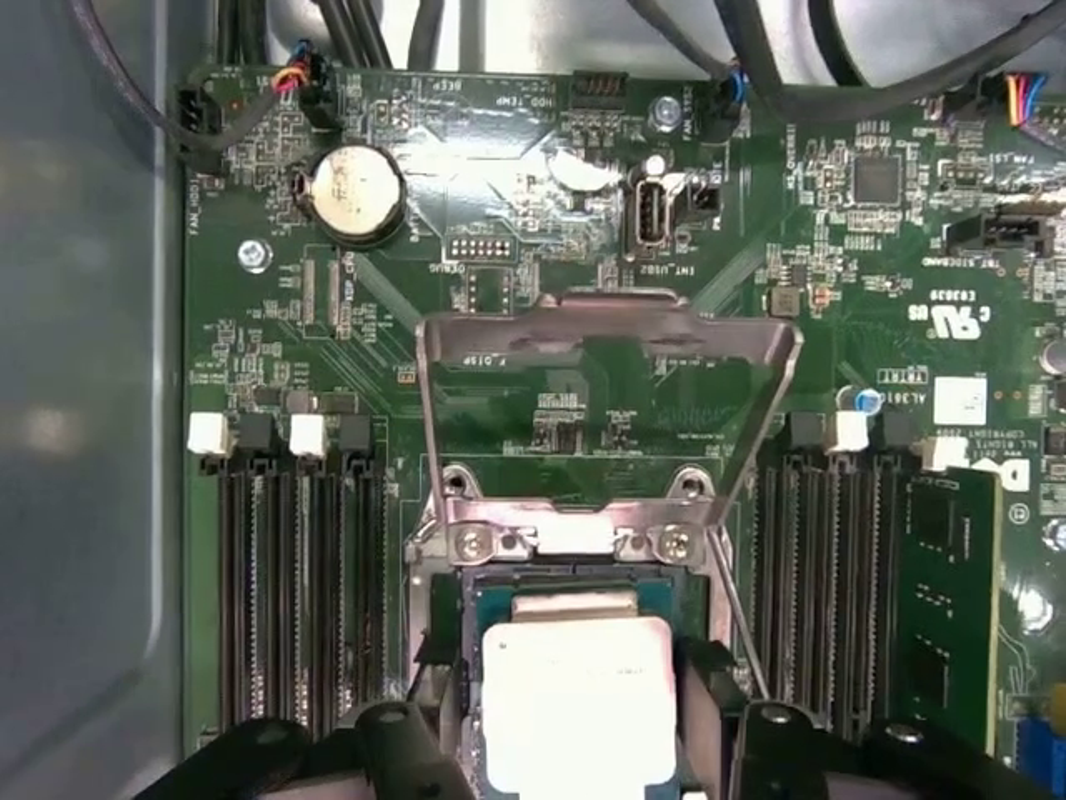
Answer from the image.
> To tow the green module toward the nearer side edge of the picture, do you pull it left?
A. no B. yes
A
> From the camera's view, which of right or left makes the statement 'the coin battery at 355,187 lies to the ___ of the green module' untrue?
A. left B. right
B
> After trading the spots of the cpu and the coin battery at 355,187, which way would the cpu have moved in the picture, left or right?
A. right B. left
B
